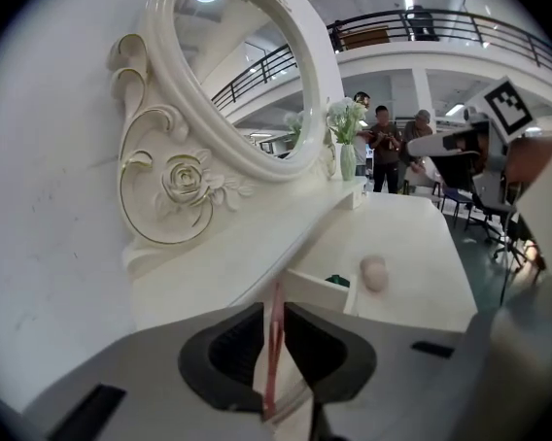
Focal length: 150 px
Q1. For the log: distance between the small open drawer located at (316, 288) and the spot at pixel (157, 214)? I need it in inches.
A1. 8.4 in

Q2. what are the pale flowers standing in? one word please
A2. vase

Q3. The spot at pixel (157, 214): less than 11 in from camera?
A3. Yes

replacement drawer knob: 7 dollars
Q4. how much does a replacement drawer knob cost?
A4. 7 dollars

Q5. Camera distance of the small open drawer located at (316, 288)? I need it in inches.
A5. 6.1 in

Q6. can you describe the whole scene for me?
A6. a gripper with black fingers is holding something thin and pinkish over a white vanity with an ornate mirror and a small open drawer. a roundish beige object sits on the tabletop, and there are flowers further back. behind it, a few people stand in a big indoor space with chairs and a railed upper level.

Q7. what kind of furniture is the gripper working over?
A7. a white dressing table

